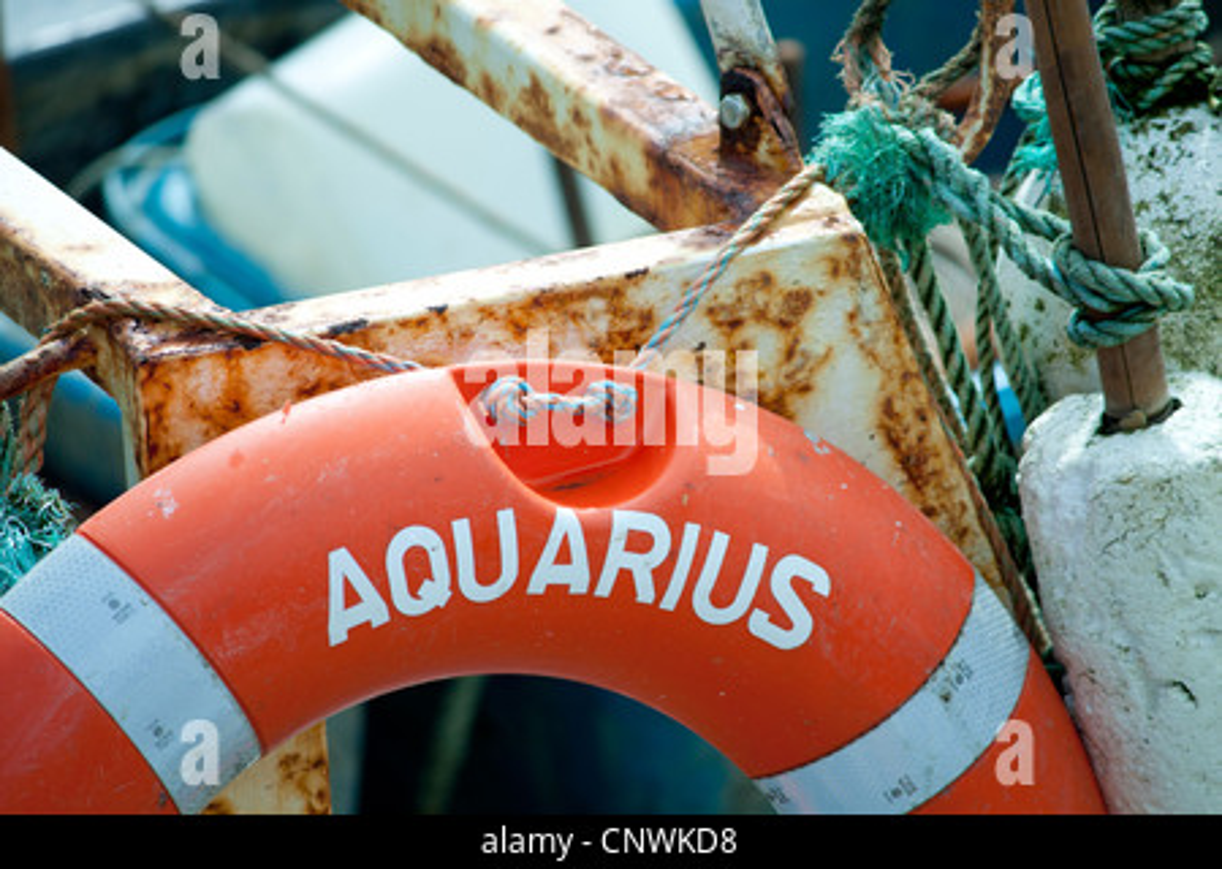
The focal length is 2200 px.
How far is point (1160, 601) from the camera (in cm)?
119.7
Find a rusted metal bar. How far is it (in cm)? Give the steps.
Location: (606, 310)
Opposite edges: (150, 343), (916, 367)
Apparent size = √((916 - 150)² + (367 - 343)²) = 766 px
Actual size ≈ 44.1 cm
Distance from the camera = focal length × actual size / apparent size = 2200 × 44.1 / 766 = 126.7 cm
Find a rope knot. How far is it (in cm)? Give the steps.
Location: (881, 175)
Opposite edges: (843, 112), (921, 237)
Apparent size = √((921 - 843)² + (237 - 112)²) = 147 px
Actual size ≈ 8.8 cm
Distance from the camera = focal length × actual size / apparent size = 2200 × 8.8 / 147 = 131.7 cm
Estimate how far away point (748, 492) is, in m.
1.165
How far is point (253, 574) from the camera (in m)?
1.121
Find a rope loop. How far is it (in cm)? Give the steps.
Location: (539, 403)
Opposite edges: (482, 400), (636, 403)
Apparent size = √((636 - 482)² + (403 - 400)²) = 154 px
Actual size ≈ 8.2 cm
Distance from the camera = focal length × actual size / apparent size = 2200 × 8.2 / 154 = 117.1 cm
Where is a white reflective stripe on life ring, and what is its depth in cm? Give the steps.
Location: (921, 729)
Opposite edges: (783, 813), (1025, 639)
Apparent size = √((1025 - 783)² + (813 - 639)²) = 298 px
Actual size ≈ 16.2 cm
Distance from the camera = focal length × actual size / apparent size = 2200 × 16.2 / 298 = 119.6 cm
